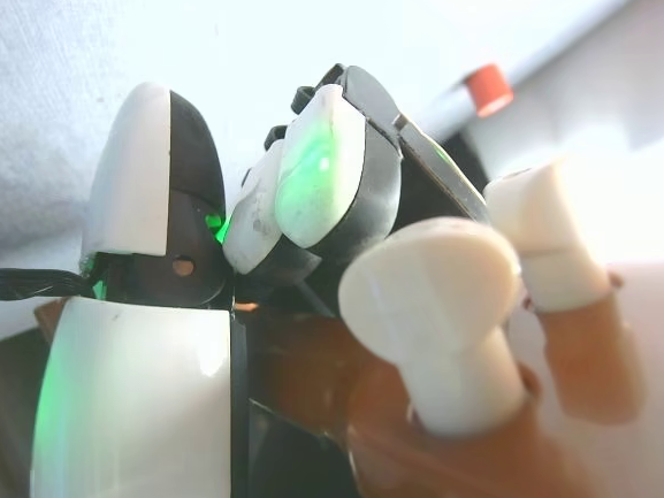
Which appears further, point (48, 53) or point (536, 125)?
point (536, 125)

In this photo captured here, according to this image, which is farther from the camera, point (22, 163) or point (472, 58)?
point (472, 58)

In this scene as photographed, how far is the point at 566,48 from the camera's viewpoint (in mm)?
350

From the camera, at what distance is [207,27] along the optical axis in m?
0.154

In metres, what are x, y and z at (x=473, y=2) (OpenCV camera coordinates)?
(0.080, -0.139, 0.215)

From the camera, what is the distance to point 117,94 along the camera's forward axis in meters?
0.168

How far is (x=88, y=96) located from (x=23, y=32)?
0.037m

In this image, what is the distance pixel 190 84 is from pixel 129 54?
0.109 feet

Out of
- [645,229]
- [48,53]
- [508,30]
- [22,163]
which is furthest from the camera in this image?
[645,229]

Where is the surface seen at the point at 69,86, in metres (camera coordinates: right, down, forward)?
(-0.101, -0.062, 0.153)

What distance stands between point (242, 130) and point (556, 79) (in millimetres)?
318

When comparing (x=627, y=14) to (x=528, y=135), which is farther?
(x=528, y=135)

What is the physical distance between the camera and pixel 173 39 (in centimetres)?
15.3

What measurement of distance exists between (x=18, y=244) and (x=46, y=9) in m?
0.198

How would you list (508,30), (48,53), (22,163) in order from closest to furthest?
(48,53) → (22,163) → (508,30)

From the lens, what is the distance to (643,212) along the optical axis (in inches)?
14.02

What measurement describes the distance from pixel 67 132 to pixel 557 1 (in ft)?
1.012

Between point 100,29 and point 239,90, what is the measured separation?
0.073 m

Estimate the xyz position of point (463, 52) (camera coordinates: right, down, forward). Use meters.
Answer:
(0.093, -0.139, 0.269)

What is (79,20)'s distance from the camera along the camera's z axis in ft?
0.422

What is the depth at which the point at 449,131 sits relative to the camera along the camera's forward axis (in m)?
0.467

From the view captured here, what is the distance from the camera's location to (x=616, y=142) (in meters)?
0.349

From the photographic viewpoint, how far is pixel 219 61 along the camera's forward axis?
0.175 meters
